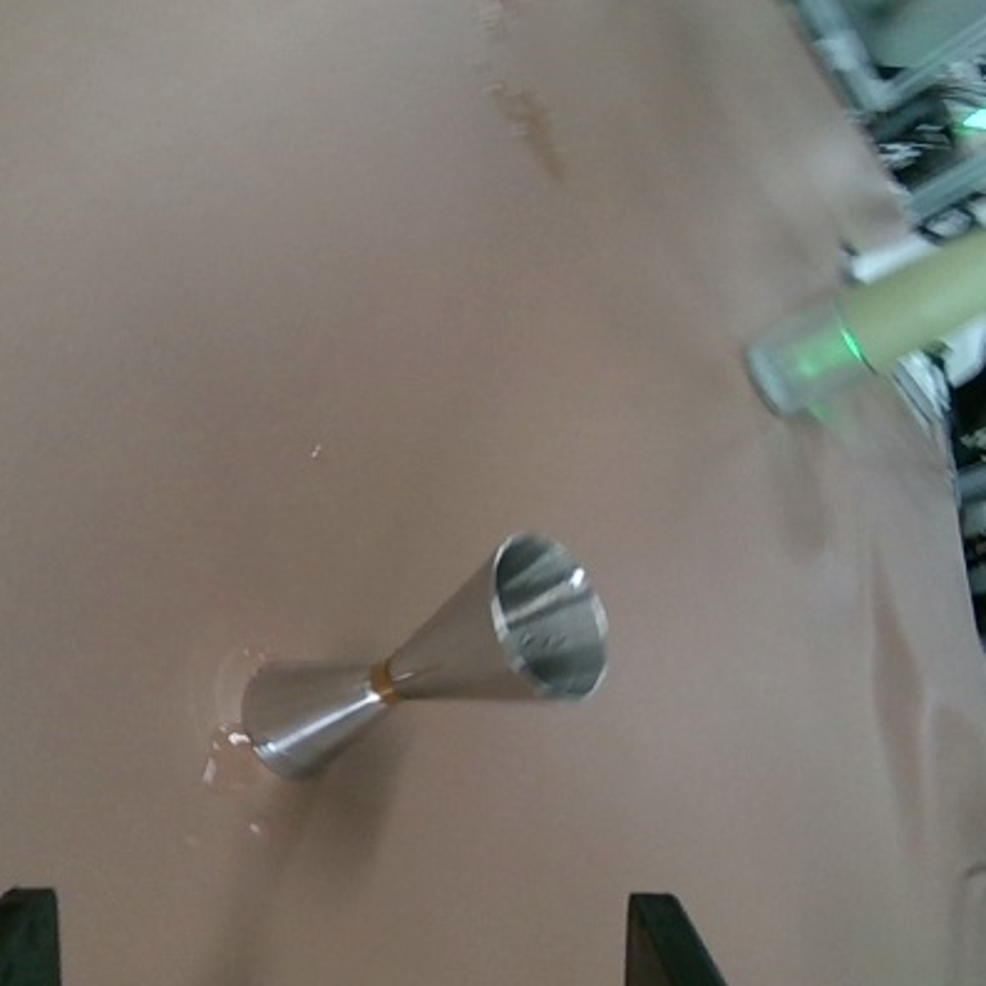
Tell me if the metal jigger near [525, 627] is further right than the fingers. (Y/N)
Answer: Y
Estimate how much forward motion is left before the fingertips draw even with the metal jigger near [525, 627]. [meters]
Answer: 0.114 m
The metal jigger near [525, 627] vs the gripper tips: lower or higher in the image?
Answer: higher
